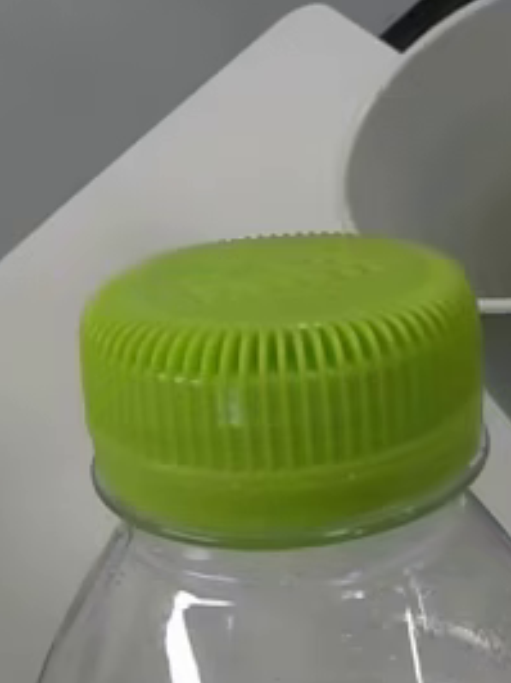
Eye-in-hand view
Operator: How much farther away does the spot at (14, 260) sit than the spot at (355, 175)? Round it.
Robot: about 20 in
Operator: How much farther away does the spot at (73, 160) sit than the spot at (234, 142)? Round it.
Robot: about 38 in
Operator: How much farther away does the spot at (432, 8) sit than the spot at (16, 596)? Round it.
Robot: about 53 in
